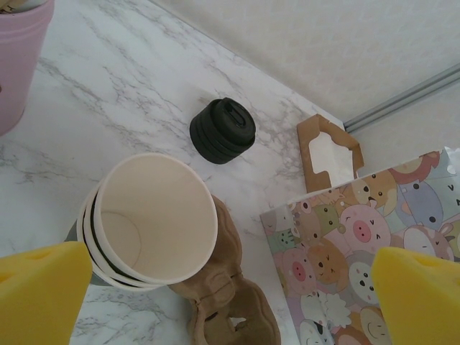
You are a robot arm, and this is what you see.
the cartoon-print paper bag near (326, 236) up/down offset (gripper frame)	7.4 inches down
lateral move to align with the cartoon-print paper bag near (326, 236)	5.0 inches right
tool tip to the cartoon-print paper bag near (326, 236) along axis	8.6 inches
